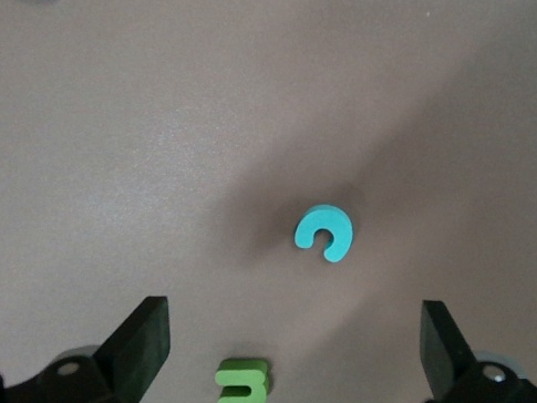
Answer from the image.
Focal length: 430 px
1. Someone told to hand over the right one of the green letter at (243, 385) and the teal curled letter at (326, 215), as seen in this photo, gives the green letter at (243, 385). Was that wrong?
Yes
2. Suppose the image were accidentally flipped horizontally. Would the green letter at (243, 385) then show up to the right or left of the teal curled letter at (326, 215)?
Right
